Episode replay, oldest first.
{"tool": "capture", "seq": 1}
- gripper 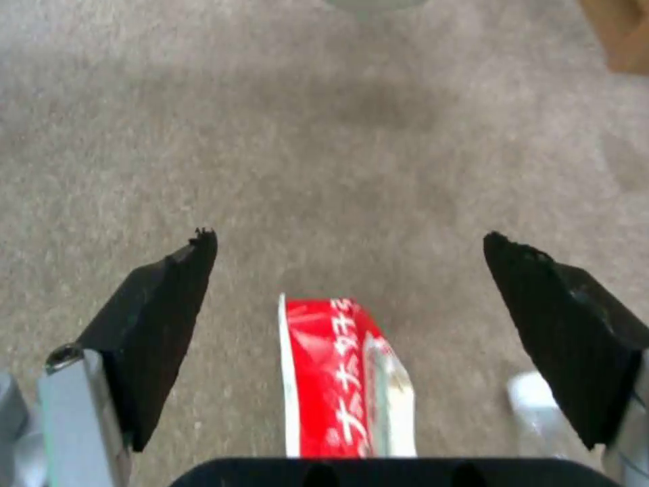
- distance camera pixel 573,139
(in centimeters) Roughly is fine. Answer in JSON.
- {"estimate_cm": 40}
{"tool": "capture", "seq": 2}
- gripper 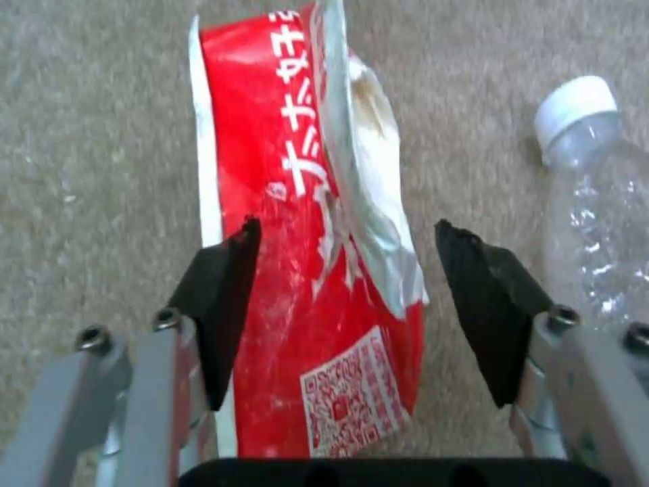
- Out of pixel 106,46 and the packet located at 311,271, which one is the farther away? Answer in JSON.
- {"estimate": "pixel 106,46"}
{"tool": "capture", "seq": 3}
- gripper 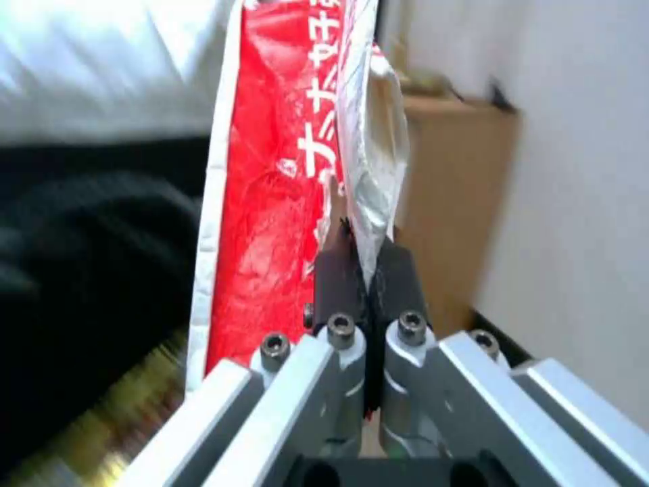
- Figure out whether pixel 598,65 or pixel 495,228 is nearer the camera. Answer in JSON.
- {"estimate": "pixel 598,65"}
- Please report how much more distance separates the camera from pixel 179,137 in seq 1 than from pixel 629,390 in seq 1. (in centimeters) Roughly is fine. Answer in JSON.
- {"estimate_cm": 24}
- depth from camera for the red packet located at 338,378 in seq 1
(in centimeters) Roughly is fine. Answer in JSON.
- {"estimate_cm": 23}
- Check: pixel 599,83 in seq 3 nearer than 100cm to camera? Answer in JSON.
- {"estimate": true}
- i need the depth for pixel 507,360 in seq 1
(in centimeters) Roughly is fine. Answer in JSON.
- {"estimate_cm": 28}
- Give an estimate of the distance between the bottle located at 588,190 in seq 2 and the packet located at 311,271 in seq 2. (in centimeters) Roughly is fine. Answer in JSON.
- {"estimate_cm": 14}
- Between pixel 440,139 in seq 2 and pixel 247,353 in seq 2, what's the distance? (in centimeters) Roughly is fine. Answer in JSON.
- {"estimate_cm": 13}
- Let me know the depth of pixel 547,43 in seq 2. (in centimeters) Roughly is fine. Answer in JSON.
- {"estimate_cm": 20}
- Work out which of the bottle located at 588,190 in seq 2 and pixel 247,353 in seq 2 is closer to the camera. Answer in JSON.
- {"estimate": "pixel 247,353 in seq 2"}
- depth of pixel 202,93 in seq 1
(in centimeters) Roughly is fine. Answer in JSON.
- {"estimate_cm": 34}
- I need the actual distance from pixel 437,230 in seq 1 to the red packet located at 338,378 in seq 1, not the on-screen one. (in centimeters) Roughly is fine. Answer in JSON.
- {"estimate_cm": 16}
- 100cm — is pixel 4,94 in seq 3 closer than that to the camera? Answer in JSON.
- {"estimate": true}
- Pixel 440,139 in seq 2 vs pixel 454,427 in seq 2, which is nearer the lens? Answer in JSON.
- {"estimate": "pixel 454,427 in seq 2"}
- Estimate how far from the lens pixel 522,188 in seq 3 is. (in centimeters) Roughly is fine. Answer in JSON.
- {"estimate_cm": 71}
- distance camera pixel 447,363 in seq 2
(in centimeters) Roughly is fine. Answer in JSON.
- {"estimate_cm": 14}
